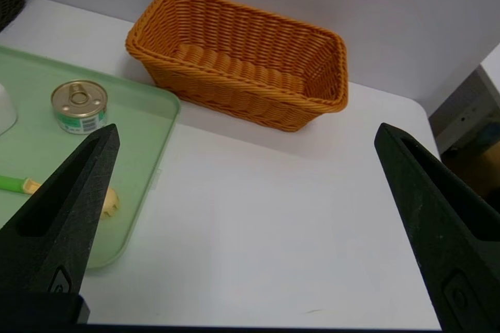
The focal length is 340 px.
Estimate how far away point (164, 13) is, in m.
0.50
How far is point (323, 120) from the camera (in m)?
0.52
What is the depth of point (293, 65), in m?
0.55
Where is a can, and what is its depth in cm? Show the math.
Pixel: (79, 96)
Edges: (79, 79), (79, 134)
Size in the image = 134 − 79 = 55 px
Physical size ≈ 7.2 cm
Distance = focal length × physical size ÷ size in the image = 340 × 7.2 ÷ 55 = 44.5 cm
